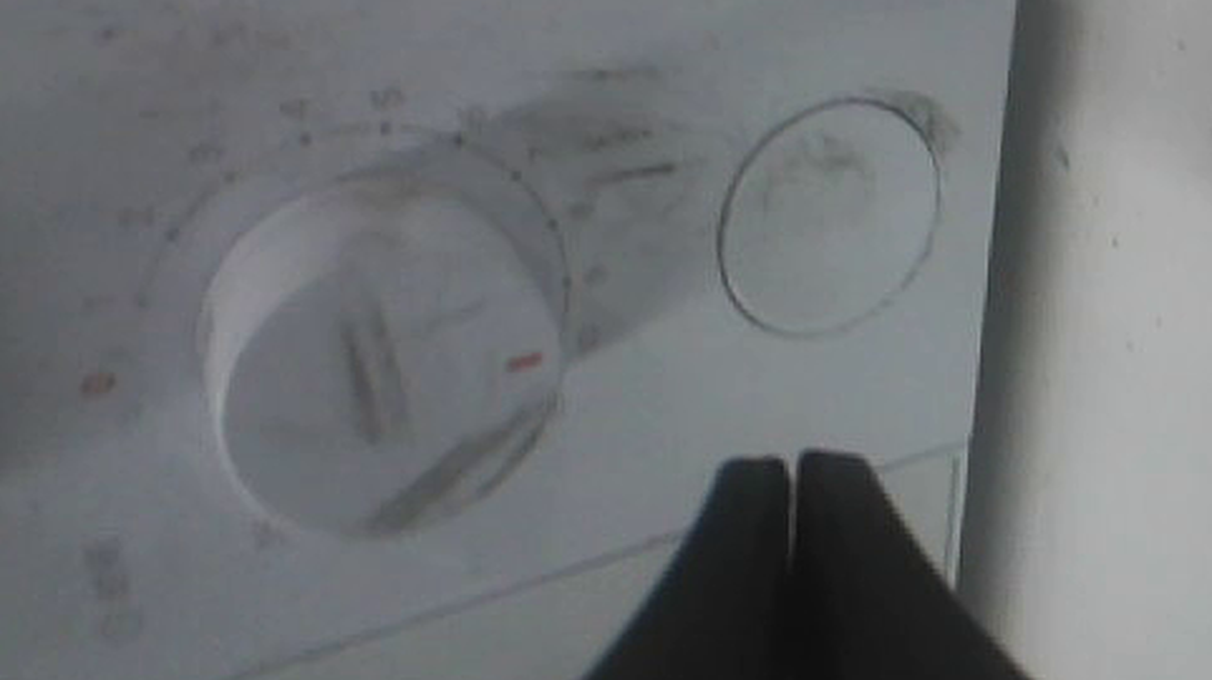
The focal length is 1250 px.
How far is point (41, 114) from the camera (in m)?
0.125
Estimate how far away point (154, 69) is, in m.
0.128
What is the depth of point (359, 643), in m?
0.169
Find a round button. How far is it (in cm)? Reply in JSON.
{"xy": [832, 225], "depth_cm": 17.6}
